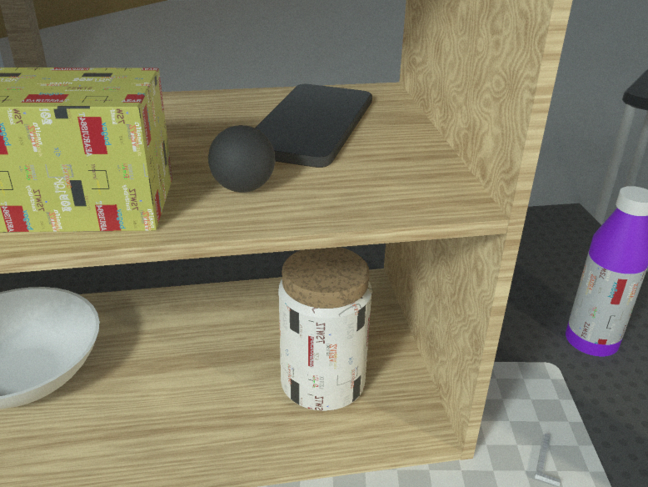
closer one (the ball located at (x=241, y=158), the spot at pixel (x=249, y=313)): ball located at (x=241, y=158)
camera-to-jar located at (x=324, y=327) distance (cm): 49.2
which nearer the spot at pixel (x=423, y=318) or the phone located at (x=314, y=123): phone located at (x=314, y=123)
the hex key located at (x=542, y=464) depth value (cm): 51.3
nearest pick (the spot at pixel (x=401, y=309), the spot at pixel (x=147, y=379)): spot at pixel (x=147, y=379)
the spot at pixel (x=392, y=245) z distance from camera (cm): 68.1
range the jar located at (x=324, y=327) to the hex key located at (x=542, y=464) (cm): 20.6
